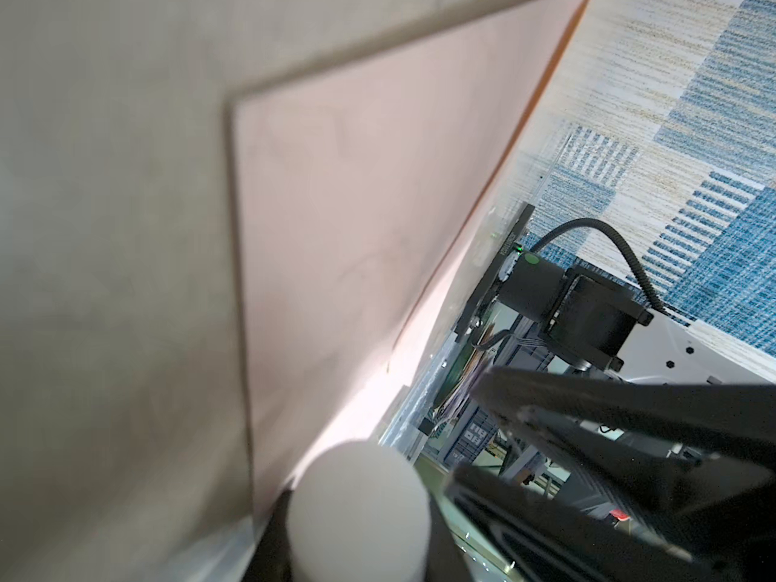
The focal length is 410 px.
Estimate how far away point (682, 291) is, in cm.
66.2
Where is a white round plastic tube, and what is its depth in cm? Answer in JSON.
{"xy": [359, 507], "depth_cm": 6.6}
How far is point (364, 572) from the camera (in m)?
0.062
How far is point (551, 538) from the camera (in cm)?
8.6
